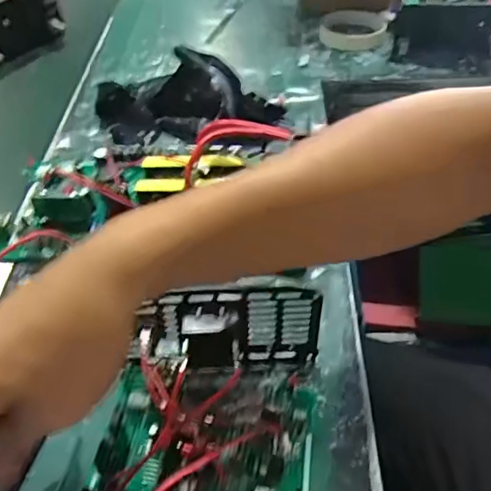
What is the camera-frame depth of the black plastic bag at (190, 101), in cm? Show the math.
Edge pixels: (113, 141), (284, 107)
Physical size across the view ≈ 18.1 cm
Apparent size = √((284 − 113)² + (141 − 107)²) = 174 px
Focal length ≈ 520 px
Depth = focal length × physical size / apparent size = 520 × 18.1 / 174 = 54.1 cm
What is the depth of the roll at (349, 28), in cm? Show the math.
Edge pixels: (319, 28), (386, 33)
Physical size across the view ≈ 8.8 cm
Apparent size = √((386 − 319)² + (33 − 28)²) = 67 px
Depth = focal length × physical size / apparent size = 520 × 8.8 / 67 = 68.3 cm
